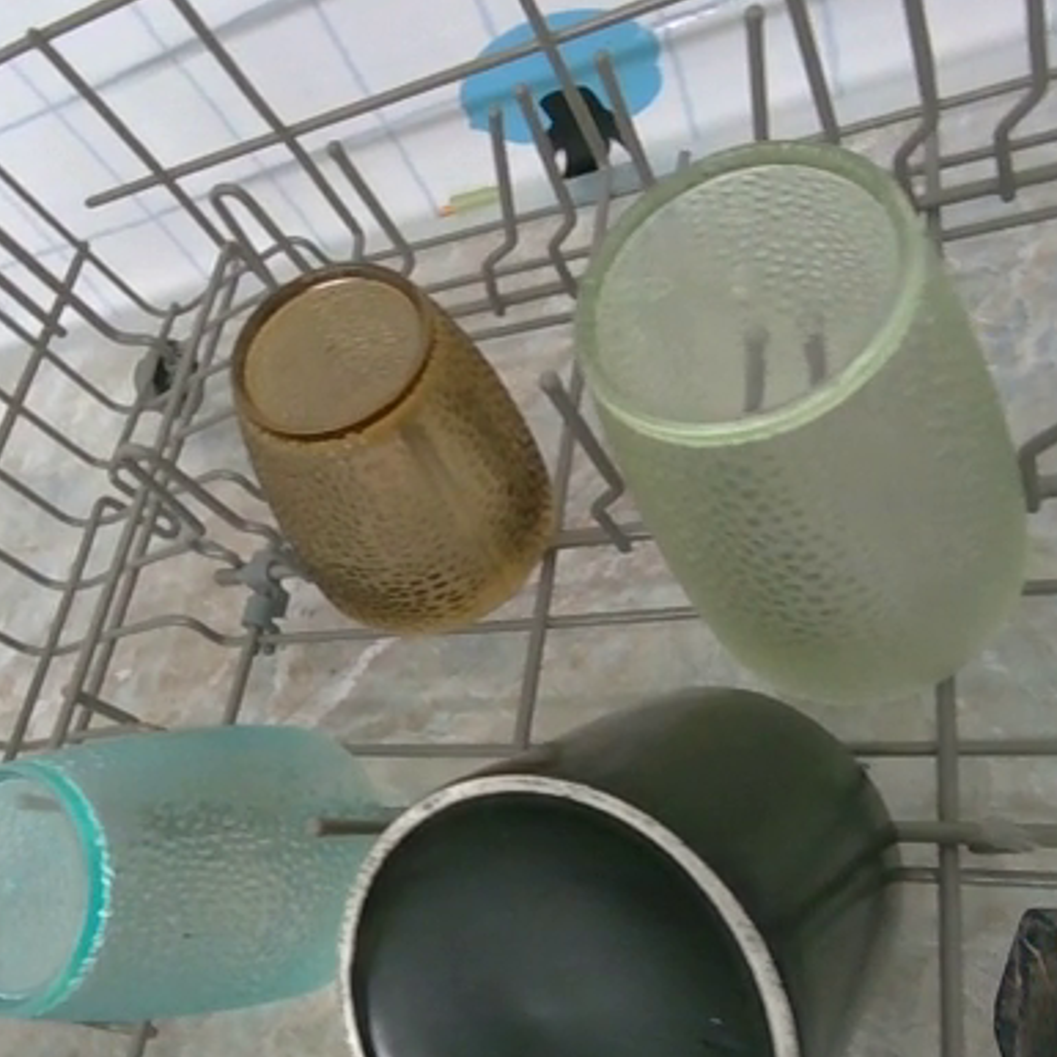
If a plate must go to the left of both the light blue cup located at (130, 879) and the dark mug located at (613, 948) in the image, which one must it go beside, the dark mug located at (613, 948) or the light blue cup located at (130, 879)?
the light blue cup
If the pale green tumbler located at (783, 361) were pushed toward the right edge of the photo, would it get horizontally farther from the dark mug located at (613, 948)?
yes
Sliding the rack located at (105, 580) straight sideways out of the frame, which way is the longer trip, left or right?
right
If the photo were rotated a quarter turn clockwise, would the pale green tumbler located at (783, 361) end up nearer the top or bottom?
bottom
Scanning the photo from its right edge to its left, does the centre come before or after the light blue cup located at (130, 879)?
before
